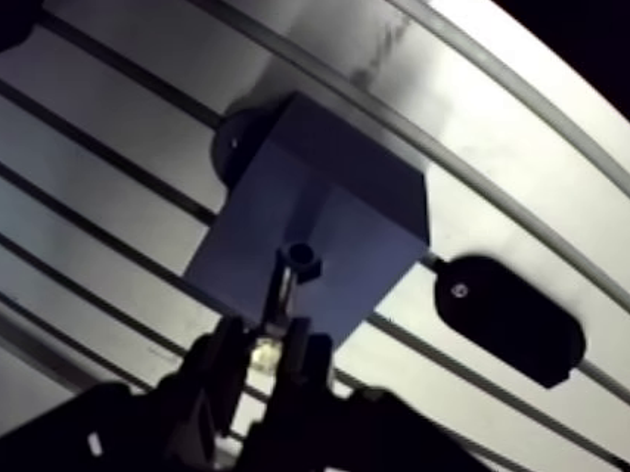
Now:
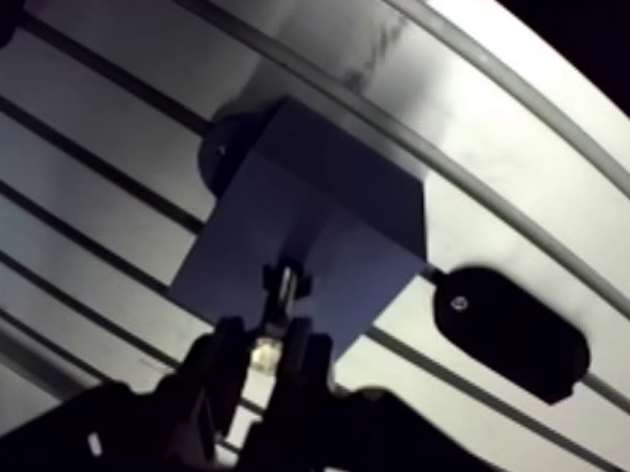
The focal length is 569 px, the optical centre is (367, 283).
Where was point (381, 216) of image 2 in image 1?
[387, 205]
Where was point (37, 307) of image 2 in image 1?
[47, 296]
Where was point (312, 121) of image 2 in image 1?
[320, 116]
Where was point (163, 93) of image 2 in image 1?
[175, 88]
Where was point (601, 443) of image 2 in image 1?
[596, 429]
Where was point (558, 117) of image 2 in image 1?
[554, 113]
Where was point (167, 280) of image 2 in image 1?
[179, 270]
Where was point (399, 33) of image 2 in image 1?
[402, 32]
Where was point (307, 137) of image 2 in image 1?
[316, 131]
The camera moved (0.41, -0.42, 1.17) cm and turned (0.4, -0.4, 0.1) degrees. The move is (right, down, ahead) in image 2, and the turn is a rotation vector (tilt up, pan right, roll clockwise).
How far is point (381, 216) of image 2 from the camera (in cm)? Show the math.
Match in image 1: (387, 205)
Lens distortion: small
Corrected for the turn = (387, 205) rotated by (-0.4, 0.4, -0.1) degrees = (391, 209)
Disparity in x = 391 - 381 = 10 px
Pixels from centre = 391 - 367 = 24 px
Depth = (focal length · move right - pixels from centre · move ahead) / disparity = (569 · 0.41 - 24 · 1.17) / 10 = (233.29 - 28.08) / 10 = 205.21 / 10 = 20.5 cm
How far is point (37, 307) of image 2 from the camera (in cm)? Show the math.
Match in image 1: (47, 296)
Lens distortion: too large to triangulate
Depth by eye ≈ 32.3 cm
